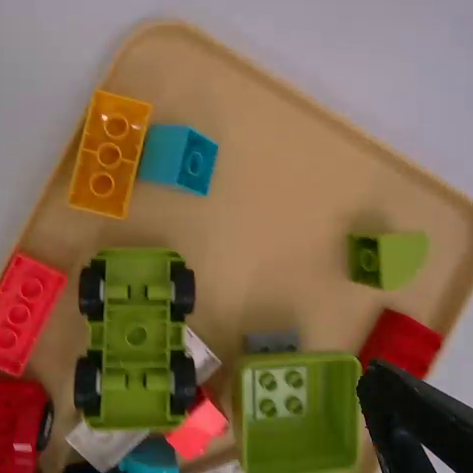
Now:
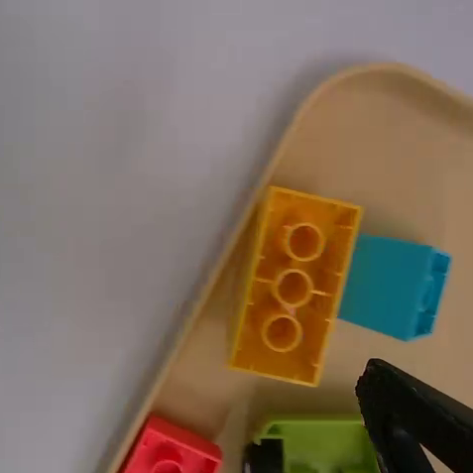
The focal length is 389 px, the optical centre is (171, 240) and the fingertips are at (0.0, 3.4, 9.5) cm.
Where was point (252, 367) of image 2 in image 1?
[82, 205]
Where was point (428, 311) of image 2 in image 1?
[200, 178]
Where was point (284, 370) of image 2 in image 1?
[103, 208]
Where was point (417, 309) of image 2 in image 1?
[186, 171]
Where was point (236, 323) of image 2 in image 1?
[71, 177]
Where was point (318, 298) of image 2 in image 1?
[125, 163]
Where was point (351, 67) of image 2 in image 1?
[151, 21]
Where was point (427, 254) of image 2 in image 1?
[185, 131]
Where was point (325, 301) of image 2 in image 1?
[129, 165]
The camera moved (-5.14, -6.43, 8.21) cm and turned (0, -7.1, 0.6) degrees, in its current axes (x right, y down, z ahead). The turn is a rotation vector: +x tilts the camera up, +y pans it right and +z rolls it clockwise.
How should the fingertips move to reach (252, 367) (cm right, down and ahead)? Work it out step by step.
Same point in image 1: (82, 205)
Lens distortion: small
With the camera's turn undone = (82, 205) rotated by (0, 7.1, -0.6) degrees = (131, 206)
Disparity in y = 206 − 367 = -161 px
Pixels from centre = 206 − 240 = -34 px
Depth = (focal length × move down − pixels from centre × move ahead) / disparity = (389 × (-6.43) − (-34) × 8.21) / (-161) = (-2501.27 − (-279.14)) / (-161) = -2222.13 / (-161) = 13.8 cm
Right of the camera = (x − centre x) × depth / focal length = (252 − 171) × 13.8 / 389 = 2.9 cm
Down from the camera = (y − centre y) × depth / focal length = (367 − 240) × 13.8 / 389 = 4.5 cm
Offset = (right, down, depth) − fingertips = (2.9, 4.5, 13.8) − (0.0, 3.4, 9.5) = (2.9, 1.1, 4.3) cm
Would closing now pinch that exact spot? no
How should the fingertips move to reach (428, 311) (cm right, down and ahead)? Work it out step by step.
Same point in image 1: (200, 178)
Lens distortion: small
With the camera's turn undone = (200, 178) rotated by (0, 7.1, -0.6) degrees = (249, 176)
Disparity in x = 249 − 428 = -179 px
Pixels from centre = 249 − 171 = 78 px
Depth = (focal length × move right − pixels from centre × move ahead) / disparity = (389 × (-5.14) − 78 × 8.21) / (-179) = (-1999.46 − 640.38) / (-179) = -2639.84 / (-179) = 14.7 cm
Right of the camera ≈ 9.9 cm
Down from the camera ≈ 2.7 cm
Offset = (right, down, depth) − fingertips = (9.9, 2.7, 14.7) − (0.0, 3.4, 9.5) = (9.9, -0.7, 5.2) cm
Would closing now pinch that exact spot? no
